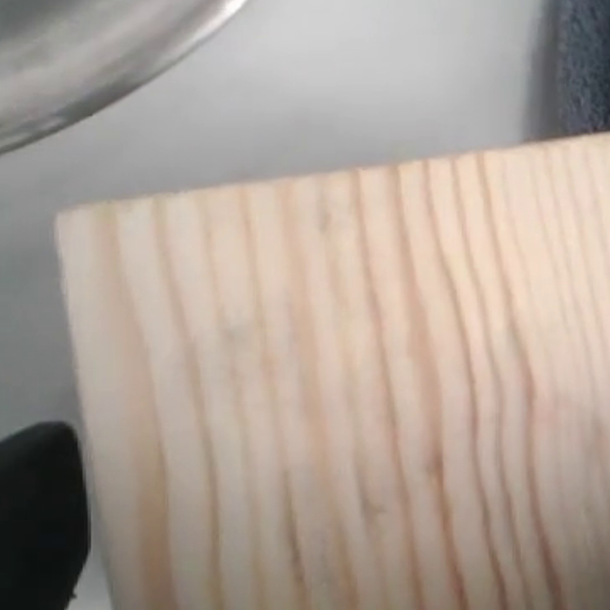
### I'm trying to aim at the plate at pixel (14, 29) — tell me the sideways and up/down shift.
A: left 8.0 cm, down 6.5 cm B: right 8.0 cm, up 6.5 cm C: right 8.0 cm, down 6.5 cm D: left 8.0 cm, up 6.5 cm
D

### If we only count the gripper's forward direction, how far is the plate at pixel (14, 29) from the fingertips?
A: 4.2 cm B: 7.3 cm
B

